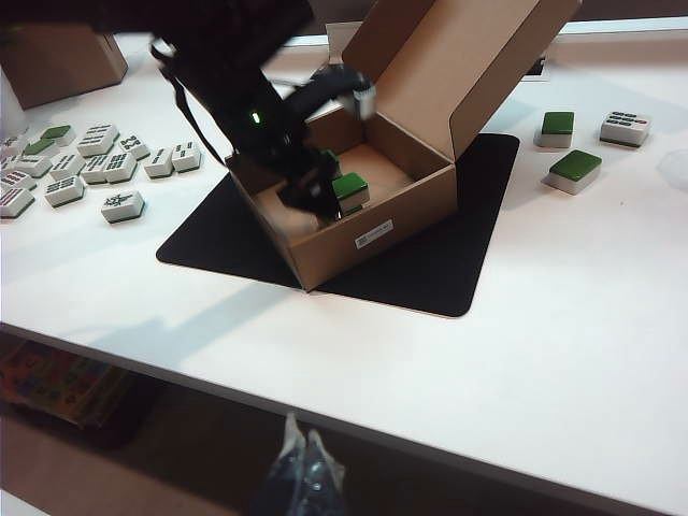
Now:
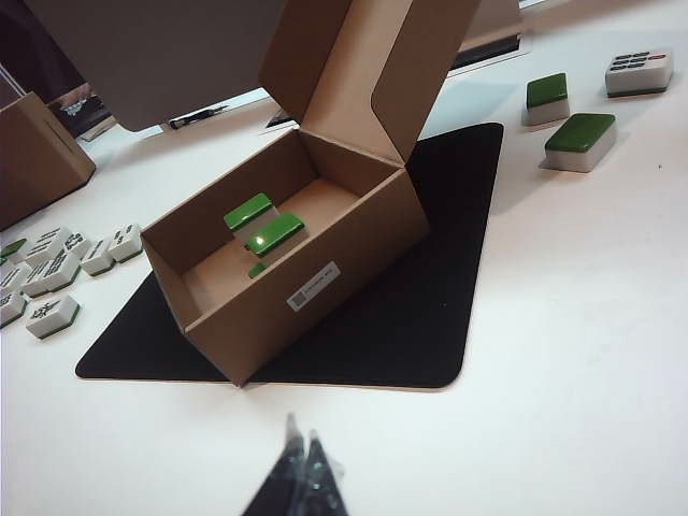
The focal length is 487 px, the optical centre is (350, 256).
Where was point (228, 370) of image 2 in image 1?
[304, 280]
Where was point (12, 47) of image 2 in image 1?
out of view
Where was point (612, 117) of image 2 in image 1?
[599, 160]
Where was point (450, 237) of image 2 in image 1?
[471, 218]
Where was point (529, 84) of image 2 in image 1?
[546, 114]
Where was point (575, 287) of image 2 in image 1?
[551, 271]
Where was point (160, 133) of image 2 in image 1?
hidden
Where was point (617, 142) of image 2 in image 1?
[599, 177]
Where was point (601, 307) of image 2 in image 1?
[564, 287]
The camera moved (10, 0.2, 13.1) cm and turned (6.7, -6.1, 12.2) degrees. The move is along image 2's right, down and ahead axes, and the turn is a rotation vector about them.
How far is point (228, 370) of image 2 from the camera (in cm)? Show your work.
In image 1: (304, 280)
Lens distortion: small
Without the rotation = (304, 280) rotated by (-6.7, 6.1, -12.2) degrees = (368, 341)
Disparity in x = 368 - 228 = 140 px
Pixels from centre = 368 - 350 = 18 px
Depth = (focal length * move right - pixels from centre * move ahead) / disparity = (487 * 10 - 18 * 13.1) / 140 = (4870 - 235.8) / 140 = 4634.2 / 140 = 33.1 cm
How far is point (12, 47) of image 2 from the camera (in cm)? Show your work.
In image 1: out of view, so can't triangulate
Depth: about 119.7 cm
